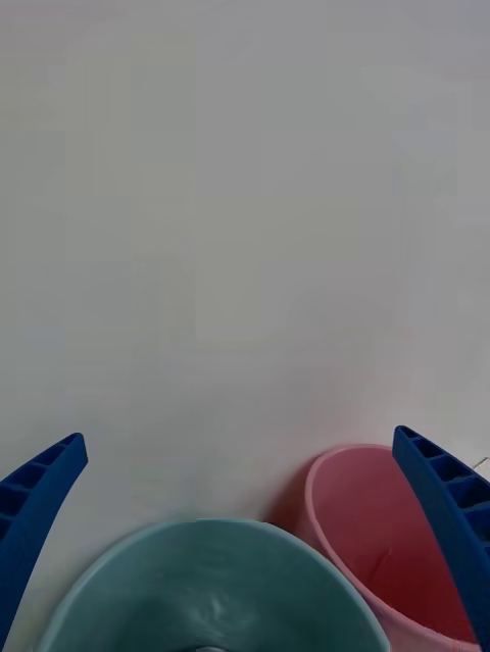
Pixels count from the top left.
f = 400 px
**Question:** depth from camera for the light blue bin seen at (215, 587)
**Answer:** 9.8 inches

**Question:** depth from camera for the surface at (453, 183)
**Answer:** 11.5 inches

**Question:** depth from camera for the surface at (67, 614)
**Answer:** 7.5 inches

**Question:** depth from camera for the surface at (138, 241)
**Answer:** 6.6 inches

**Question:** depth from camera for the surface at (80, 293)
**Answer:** 6.3 inches

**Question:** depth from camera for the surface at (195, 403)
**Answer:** 8.8 inches

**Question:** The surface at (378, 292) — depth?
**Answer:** 11.3 inches

